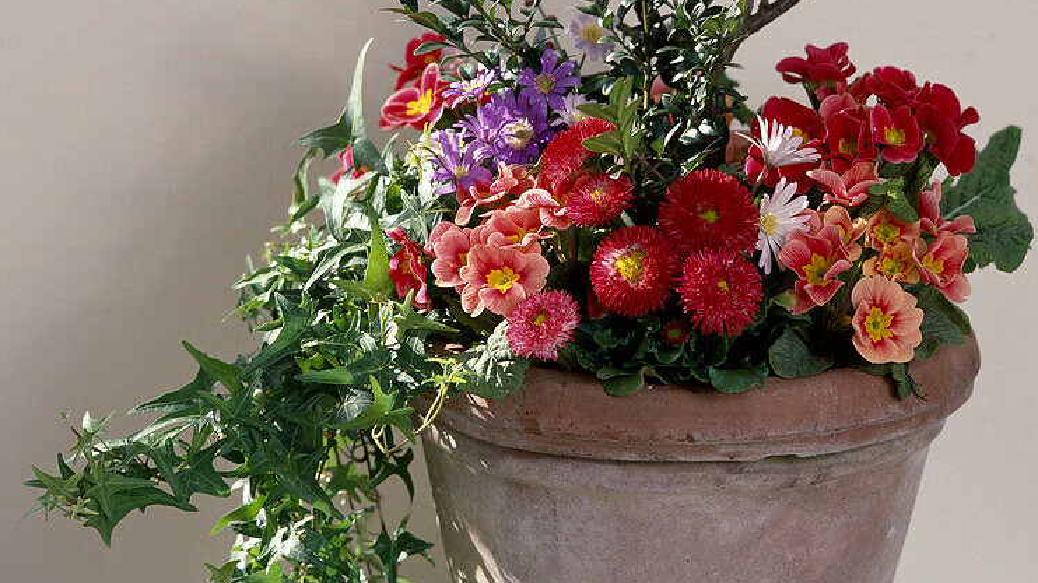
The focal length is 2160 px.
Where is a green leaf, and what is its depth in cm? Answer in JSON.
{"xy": [992, 204], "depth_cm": 113.6}
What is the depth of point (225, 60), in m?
1.30
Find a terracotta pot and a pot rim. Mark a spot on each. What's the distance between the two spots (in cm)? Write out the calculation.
Terracotta pot: at (679, 578), depth ≈ 105.8 cm
Pot rim: at (718, 411), depth ≈ 102.7 cm
Offset in the image plane ≈ 8.8 cm
Depth offset = 105.8 - 102.7 = 3.1 cm
Straight-line distance = sqrt(offset in the image plane^2 + depth offset^2) = sqrt(8.8^2 + 3.1^2) = 9.3 cm
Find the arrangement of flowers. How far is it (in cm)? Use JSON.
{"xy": [585, 140], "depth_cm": 103.2}
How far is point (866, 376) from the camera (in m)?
1.05
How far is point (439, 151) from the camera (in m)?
1.09
